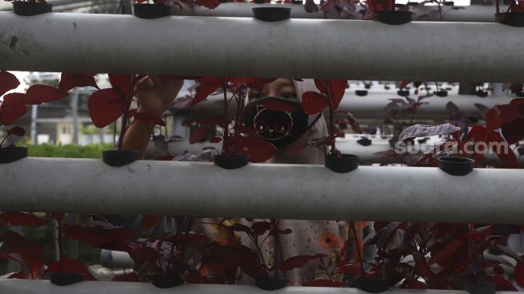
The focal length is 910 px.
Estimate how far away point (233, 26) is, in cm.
139.5
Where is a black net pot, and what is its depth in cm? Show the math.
Location: (151, 10)
Edge pixels: (133, 10), (170, 11)
Apparent size = sqrt((170 - 133)^2 + (11 - 10)^2) = 37 px
Real size ≈ 5.7 cm
Distance from the camera = focal length * real size / apparent size = 910 * 5.7 / 37 = 140.2 cm
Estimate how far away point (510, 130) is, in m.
1.674
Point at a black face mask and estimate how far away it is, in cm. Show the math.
Location: (277, 120)
Edge pixels: (244, 113), (310, 127)
Apparent size = sqrt((310 - 244)^2 + (127 - 113)^2) = 67 px
Real size ≈ 15.1 cm
Distance from the camera = focal length * real size / apparent size = 910 * 15.1 / 67 = 205.1 cm
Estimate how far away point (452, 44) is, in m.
1.373
